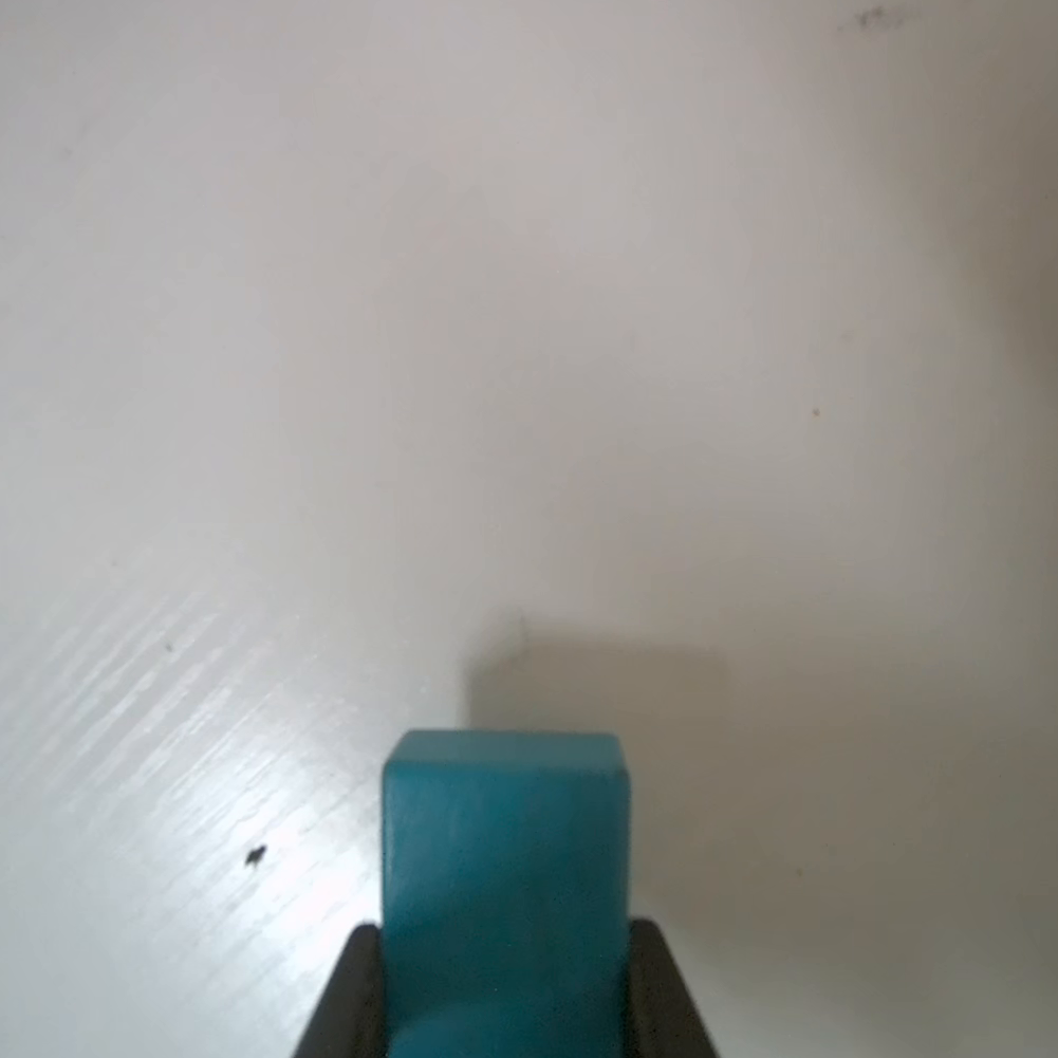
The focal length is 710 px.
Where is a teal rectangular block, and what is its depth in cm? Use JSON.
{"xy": [506, 809], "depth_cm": 7.9}
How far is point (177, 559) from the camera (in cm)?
10.5
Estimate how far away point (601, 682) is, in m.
0.103
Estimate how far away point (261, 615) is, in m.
0.105
